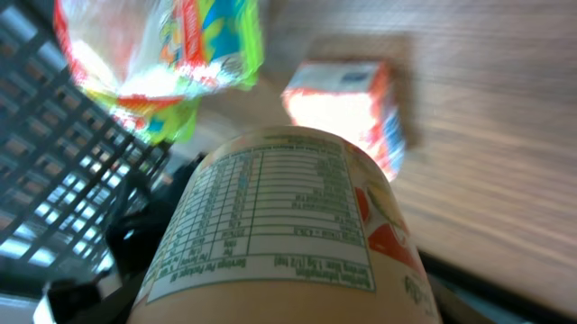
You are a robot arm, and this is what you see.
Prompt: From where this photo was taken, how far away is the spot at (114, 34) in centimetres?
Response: 12.7

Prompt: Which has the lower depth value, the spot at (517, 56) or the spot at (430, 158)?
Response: spot at (517, 56)

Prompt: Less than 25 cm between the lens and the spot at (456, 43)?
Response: Yes

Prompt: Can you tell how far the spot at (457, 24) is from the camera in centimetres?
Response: 11.0

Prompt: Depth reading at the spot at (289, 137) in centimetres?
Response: 9.0

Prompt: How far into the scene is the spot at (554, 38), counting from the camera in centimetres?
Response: 9.6

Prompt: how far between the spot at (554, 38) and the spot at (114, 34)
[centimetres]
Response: 16.8

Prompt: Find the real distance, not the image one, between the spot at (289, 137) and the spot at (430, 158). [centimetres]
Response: 12.6

